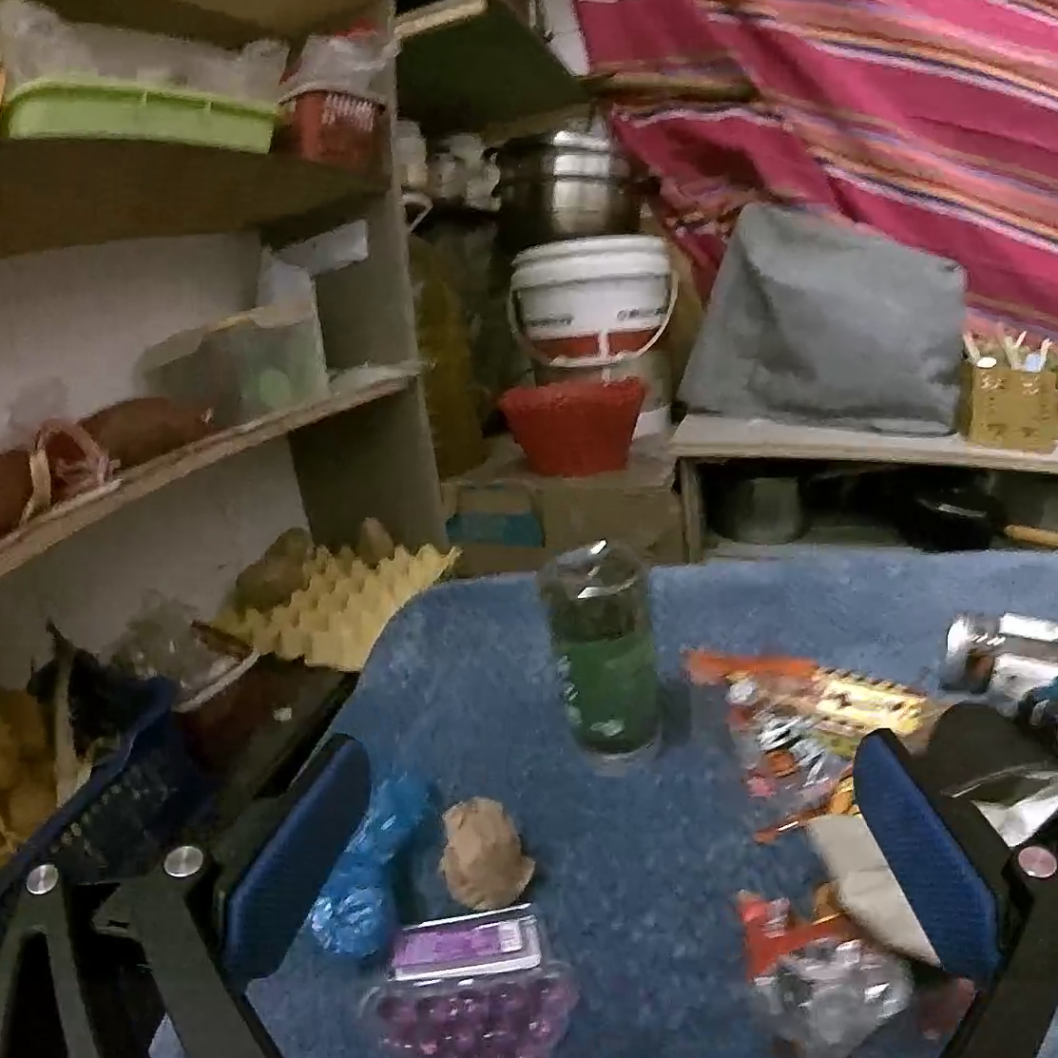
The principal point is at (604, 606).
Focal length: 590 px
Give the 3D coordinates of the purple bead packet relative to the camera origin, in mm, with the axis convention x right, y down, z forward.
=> [-57, 188, 186]
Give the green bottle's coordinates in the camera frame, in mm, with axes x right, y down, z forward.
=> [-2, 47, 301]
